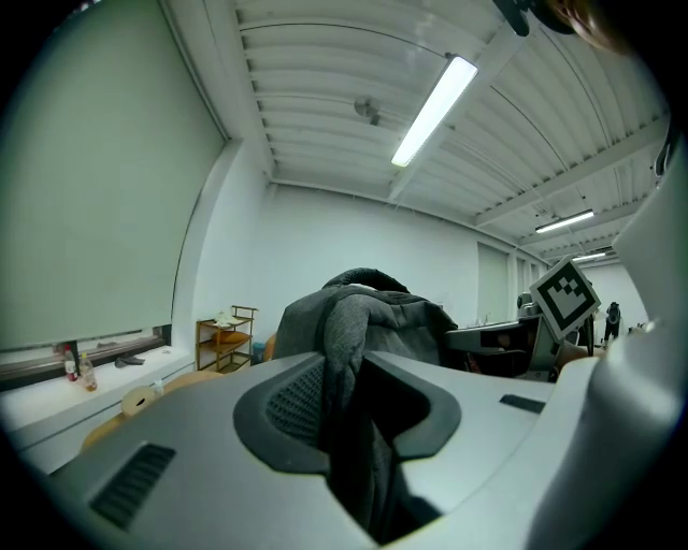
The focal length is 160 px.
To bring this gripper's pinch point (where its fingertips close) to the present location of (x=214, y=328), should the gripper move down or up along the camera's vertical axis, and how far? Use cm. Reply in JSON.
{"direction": "down", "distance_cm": 50.1}

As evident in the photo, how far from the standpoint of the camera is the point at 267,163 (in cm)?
217.5

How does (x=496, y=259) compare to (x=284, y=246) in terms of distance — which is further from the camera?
(x=496, y=259)

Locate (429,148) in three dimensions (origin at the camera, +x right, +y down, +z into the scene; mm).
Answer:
(1043, -1552, 1607)

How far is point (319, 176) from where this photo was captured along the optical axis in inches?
107.34

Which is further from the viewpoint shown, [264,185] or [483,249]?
[483,249]

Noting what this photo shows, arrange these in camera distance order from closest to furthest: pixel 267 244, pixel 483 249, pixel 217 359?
pixel 217 359, pixel 267 244, pixel 483 249

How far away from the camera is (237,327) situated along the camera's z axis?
2.105 metres

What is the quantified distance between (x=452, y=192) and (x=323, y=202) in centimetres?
248.8

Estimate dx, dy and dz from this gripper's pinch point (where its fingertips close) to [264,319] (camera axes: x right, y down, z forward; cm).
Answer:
(-134.9, 72.4, 238.8)

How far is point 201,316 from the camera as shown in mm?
1388

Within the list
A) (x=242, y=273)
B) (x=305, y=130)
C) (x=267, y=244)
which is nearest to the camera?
(x=305, y=130)

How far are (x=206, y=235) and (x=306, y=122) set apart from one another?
1.848 metres

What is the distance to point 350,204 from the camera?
9.774 ft

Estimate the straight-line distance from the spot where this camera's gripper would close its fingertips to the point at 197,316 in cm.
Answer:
200.0

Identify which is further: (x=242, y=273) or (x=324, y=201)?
(x=324, y=201)

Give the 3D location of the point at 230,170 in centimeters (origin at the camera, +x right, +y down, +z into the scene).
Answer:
(-133.2, -119.4, 147.1)

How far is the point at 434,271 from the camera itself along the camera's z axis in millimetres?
3118

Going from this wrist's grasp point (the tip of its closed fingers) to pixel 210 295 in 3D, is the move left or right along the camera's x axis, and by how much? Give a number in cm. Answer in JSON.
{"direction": "left", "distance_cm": 155.4}

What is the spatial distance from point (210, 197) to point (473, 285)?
16.366 ft

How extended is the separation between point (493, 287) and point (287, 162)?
17.795ft

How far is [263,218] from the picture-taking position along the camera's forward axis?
2.673 meters

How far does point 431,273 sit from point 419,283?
0.358 metres

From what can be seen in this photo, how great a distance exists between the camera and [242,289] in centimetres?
238.1

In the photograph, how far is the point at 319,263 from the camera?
2.765 m

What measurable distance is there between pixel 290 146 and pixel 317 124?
2.030ft

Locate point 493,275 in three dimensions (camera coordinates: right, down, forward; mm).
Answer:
(3858, 66, 3383)
